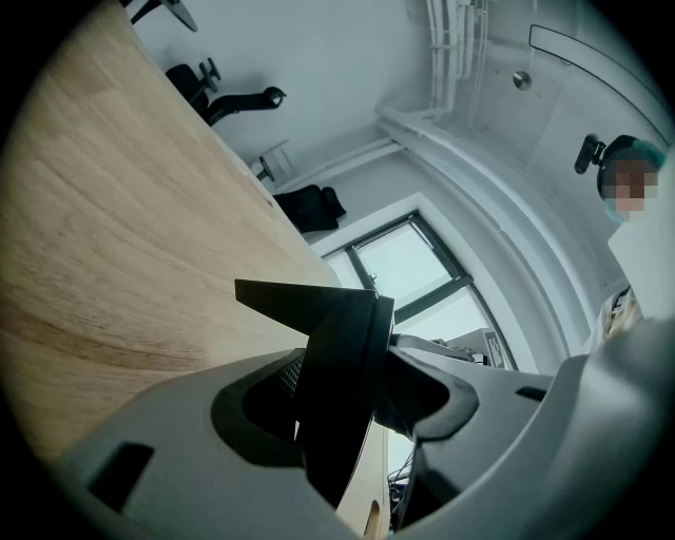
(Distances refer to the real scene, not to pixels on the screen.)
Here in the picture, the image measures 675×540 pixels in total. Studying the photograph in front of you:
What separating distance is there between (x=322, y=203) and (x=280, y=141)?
0.911 meters

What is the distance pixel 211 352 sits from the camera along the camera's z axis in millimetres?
96

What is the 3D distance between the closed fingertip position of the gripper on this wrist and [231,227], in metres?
0.215

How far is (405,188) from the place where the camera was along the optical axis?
4.876 ft

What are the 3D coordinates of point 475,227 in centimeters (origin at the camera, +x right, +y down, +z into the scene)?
(118.6, -38.4, 116.1)

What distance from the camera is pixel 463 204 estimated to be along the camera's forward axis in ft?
4.082

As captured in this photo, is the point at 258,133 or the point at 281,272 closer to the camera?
the point at 281,272

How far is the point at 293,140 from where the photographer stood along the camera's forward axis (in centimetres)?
145.3

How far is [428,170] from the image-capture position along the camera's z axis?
1.437 metres

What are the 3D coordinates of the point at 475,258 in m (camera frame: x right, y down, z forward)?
(1.116, -0.095, 1.116)

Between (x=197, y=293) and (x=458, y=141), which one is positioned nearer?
(x=197, y=293)

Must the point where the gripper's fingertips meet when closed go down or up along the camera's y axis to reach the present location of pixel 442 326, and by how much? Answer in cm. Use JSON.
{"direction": "down", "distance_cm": 45.6}

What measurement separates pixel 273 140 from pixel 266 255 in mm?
1864

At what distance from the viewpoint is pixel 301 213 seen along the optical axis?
1.331m

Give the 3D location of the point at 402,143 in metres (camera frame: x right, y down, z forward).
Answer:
(0.673, -1.416, 1.453)

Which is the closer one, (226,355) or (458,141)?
(226,355)

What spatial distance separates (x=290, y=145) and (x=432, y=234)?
1848 mm

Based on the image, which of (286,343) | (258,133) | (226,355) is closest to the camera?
(226,355)

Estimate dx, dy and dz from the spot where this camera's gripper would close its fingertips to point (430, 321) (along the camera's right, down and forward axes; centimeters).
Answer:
(79.8, 41.1, 120.1)

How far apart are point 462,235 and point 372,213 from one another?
32.89 inches

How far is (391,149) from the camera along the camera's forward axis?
59.30 inches

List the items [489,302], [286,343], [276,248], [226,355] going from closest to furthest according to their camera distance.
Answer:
[226,355] < [286,343] < [276,248] < [489,302]

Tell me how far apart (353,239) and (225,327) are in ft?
5.386

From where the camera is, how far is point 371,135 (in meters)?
1.704

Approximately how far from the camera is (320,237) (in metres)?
1.497

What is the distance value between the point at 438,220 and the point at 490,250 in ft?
1.836

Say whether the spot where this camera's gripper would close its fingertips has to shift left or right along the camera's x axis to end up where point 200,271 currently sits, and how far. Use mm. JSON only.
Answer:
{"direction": "left", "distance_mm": 139}
